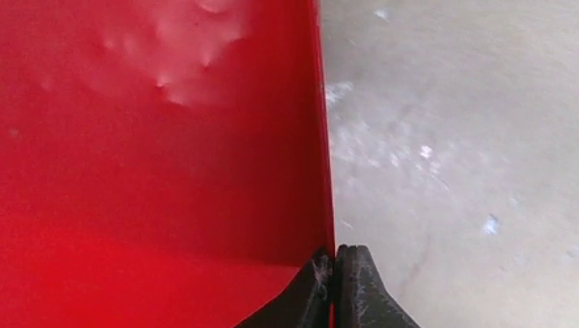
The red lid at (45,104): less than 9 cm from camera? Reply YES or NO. NO
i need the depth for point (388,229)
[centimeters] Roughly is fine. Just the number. 20
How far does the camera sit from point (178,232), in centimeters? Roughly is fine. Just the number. 17
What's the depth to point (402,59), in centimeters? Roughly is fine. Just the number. 17
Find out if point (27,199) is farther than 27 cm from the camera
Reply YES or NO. NO
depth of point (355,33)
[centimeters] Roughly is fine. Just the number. 17
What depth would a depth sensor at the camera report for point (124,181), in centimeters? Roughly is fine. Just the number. 17
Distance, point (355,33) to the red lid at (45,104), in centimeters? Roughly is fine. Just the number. 9
